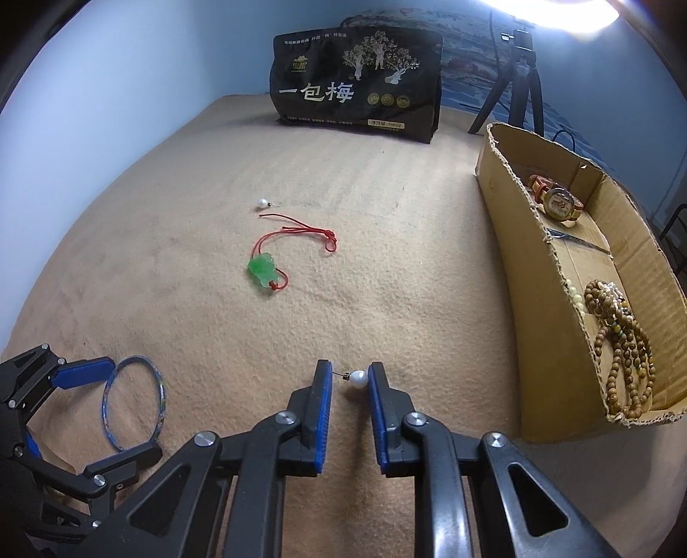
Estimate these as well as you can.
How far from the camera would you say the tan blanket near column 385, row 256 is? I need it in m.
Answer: 0.17 metres or so.
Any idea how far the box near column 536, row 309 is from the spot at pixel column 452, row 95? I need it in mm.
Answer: It's about 716 millimetres.
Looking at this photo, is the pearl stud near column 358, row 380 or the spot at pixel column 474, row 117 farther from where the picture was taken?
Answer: The spot at pixel column 474, row 117 is deeper.
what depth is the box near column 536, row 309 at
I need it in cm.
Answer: I'd estimate 11 centimetres.
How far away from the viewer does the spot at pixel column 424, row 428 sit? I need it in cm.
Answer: The camera is 7 centimetres from the spot at pixel column 424, row 428.
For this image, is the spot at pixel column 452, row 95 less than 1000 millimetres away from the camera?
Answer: yes
